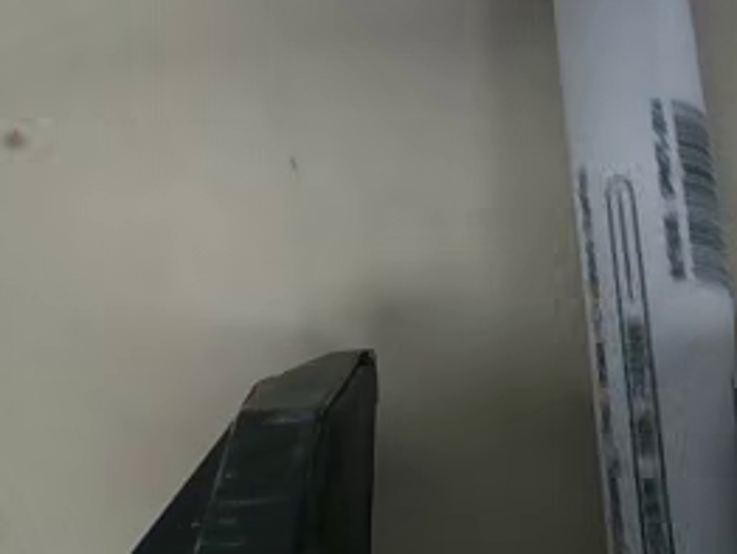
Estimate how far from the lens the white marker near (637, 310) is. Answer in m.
roughly 0.099 m
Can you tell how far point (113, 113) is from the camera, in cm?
roughly 13.5 cm
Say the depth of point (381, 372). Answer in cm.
roughly 11.8 cm
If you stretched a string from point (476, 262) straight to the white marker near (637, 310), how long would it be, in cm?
roughly 2.4 cm
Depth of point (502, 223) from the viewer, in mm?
roughly 120 mm
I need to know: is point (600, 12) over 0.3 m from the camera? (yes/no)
no
